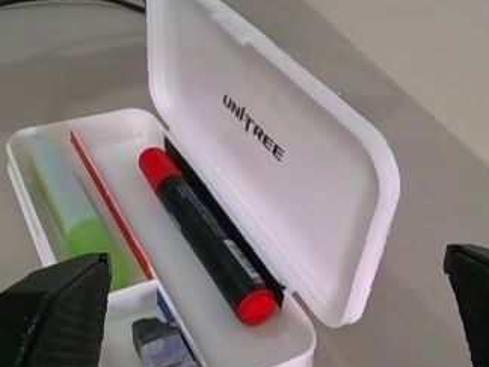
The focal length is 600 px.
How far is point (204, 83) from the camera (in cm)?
30.4
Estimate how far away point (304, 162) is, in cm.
24.0
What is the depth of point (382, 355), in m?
0.26
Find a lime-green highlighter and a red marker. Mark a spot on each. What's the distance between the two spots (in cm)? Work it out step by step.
Lime-green highlighter: pixel (82, 230), depth ≈ 28.4 cm
Red marker: pixel (243, 287), depth ≈ 26.3 cm
Offset in the image plane ≈ 8.1 cm
Depth offset = 28.4 − 26.3 = 2.1 cm
Straight-line distance = √(offset in the image plane² + depth offset²) = √(8.1² + 2.1²) = 8.4 cm
